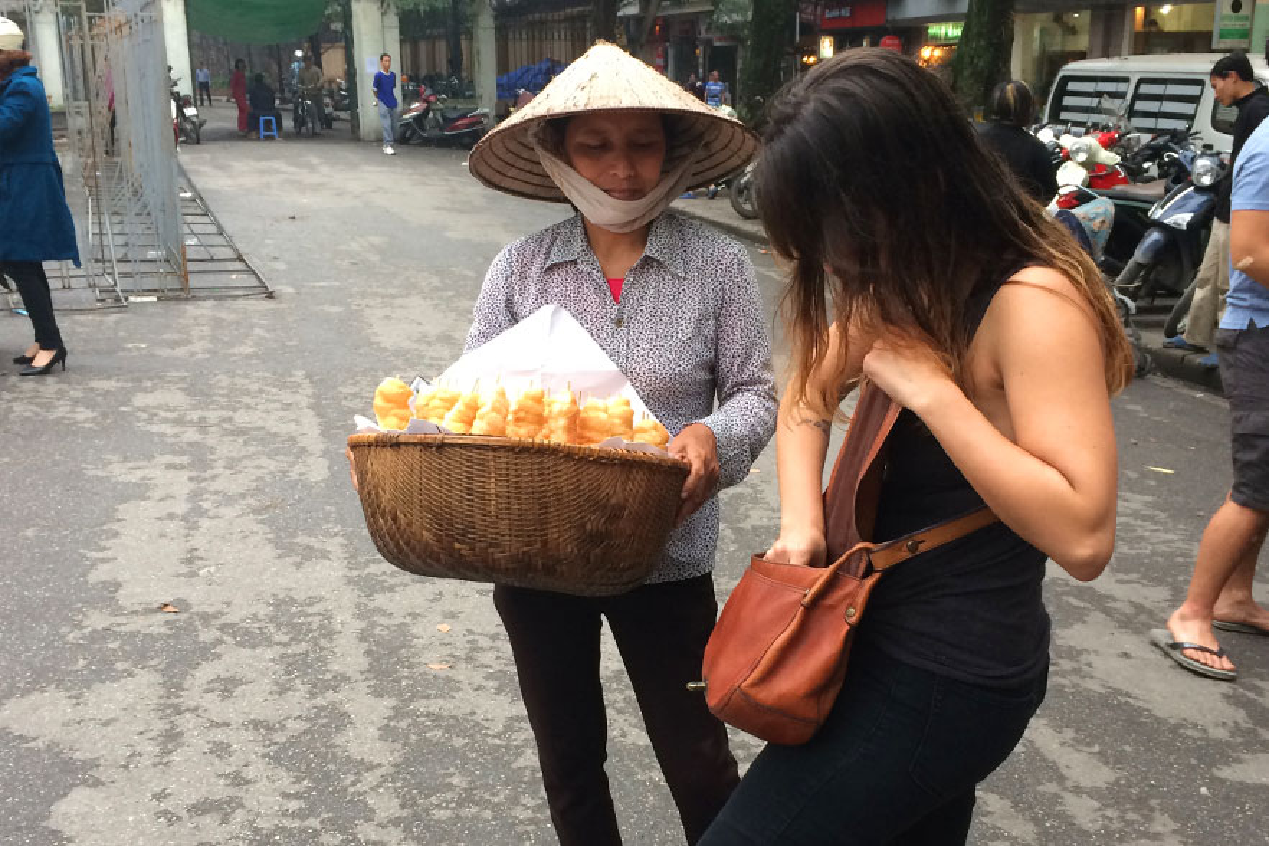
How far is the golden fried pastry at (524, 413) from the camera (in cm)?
200.8
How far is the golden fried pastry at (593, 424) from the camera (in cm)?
203.3
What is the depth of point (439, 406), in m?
2.109
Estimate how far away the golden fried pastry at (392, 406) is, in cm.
218.4
